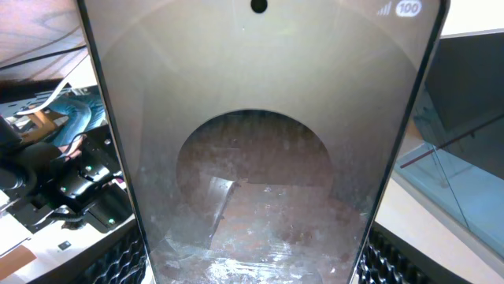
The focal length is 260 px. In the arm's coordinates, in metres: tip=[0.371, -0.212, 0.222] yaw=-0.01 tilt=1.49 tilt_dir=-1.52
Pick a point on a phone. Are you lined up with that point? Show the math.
Phone: at (260, 89)
Where the gripper would land if lowered vertically: (242, 222)
Offset right in the image ≈ 0.032 m
Offset up in the image ≈ 0.004 m
Image right, in the arm's axes = (cos(yaw), sin(yaw)) = (cos(-0.01), sin(-0.01)) = (1.000, -0.010)
Image up, in the arm's axes = (-sin(yaw), cos(yaw)) = (0.010, 1.000)
Move = offset right × image right + offset up × image up = 0.032 × (1.000, -0.010) + 0.004 × (0.010, 1.000) = (0.032, 0.004) m
Goal = tip + move = (0.371, -0.212) + (0.032, 0.004) = (0.403, -0.208) m
Distance to move = √(0.032² + 0.004²) = 0.032 m
Lined up (within 0.02 m)? 0.032 ≥ 0.02, so no
